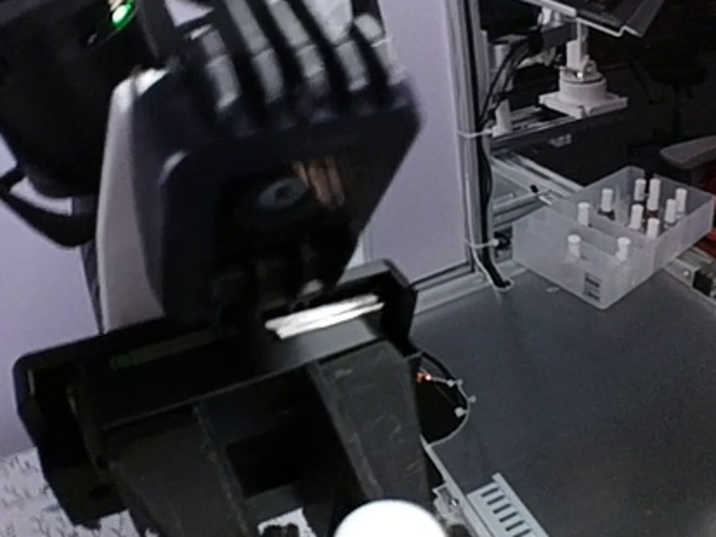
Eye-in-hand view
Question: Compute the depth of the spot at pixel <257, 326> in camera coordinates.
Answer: About 13.2 cm

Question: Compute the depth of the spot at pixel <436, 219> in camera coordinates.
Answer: About 76.2 cm

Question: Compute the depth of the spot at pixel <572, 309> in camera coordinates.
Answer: About 70.1 cm

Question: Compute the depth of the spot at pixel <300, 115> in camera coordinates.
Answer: About 6.4 cm

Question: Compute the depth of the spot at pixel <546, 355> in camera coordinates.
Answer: About 64.1 cm

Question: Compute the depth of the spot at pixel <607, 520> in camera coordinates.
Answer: About 44.8 cm

